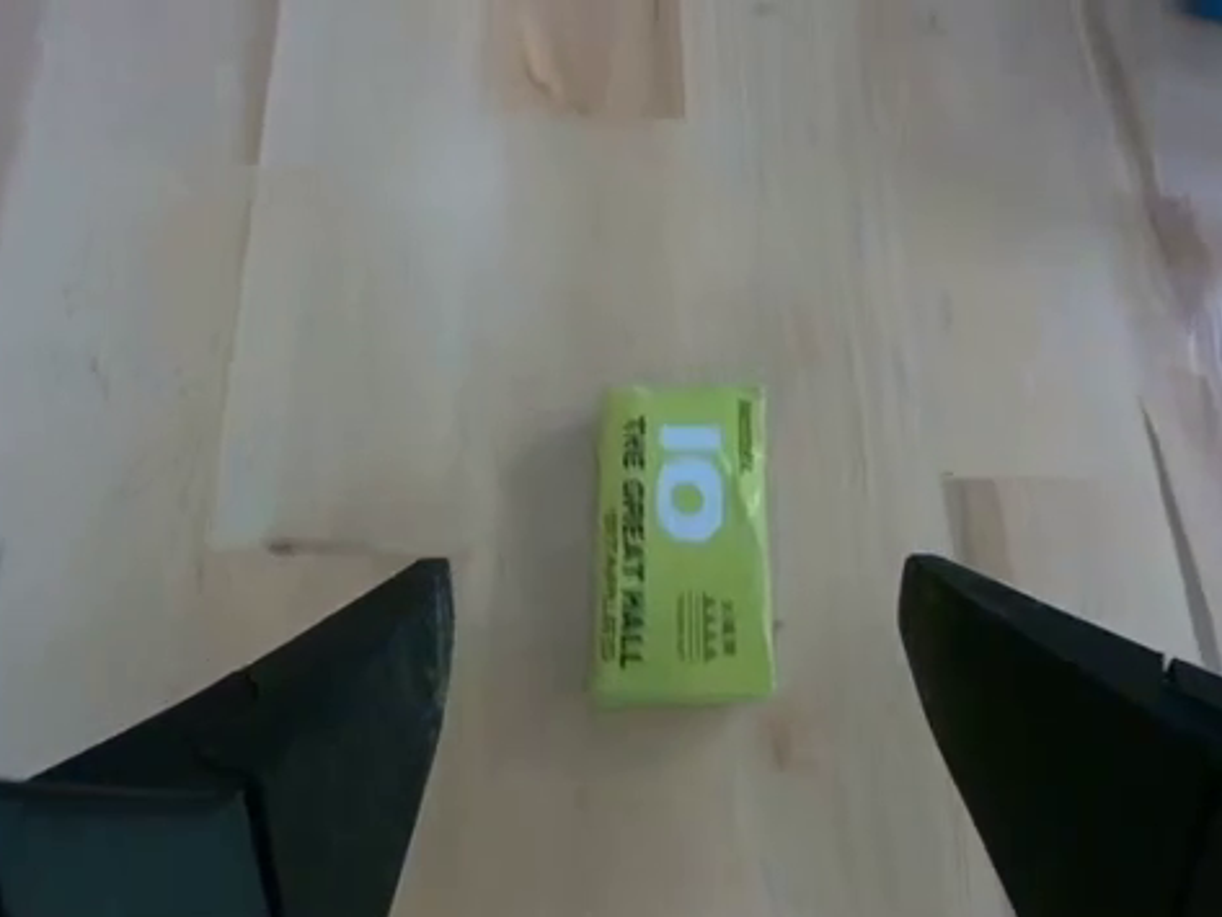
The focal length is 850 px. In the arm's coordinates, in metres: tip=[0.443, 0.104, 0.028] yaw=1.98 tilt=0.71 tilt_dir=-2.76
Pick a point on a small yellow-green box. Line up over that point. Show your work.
Small yellow-green box: at (683, 541)
Where the gripper would land: (685, 634)
Offset right in the picture: about 0.000 m
Offset up in the picture: about 0.014 m
Picture right, in the arm's axes = (cos(yaw), sin(yaw)) = (cos(1.98), sin(1.98)) = (-0.398, 0.917)
Picture up, in the arm's axes = (-sin(yaw), cos(yaw)) = (-0.917, -0.398)
Move = offset right * picture right + offset up * picture up = 0.000 * (-0.398, 0.917) + 0.014 * (-0.917, -0.398) = (-0.013, -0.006) m
New position = tip + move = (0.443, 0.104) + (-0.013, -0.006) = (0.430, 0.098) m
Distance to move = sqrt((-0.013)^2 + (-0.006)^2) = 0.014 m
Lined up already (within 0.02 m)? 0.014 < 0.02, so yes
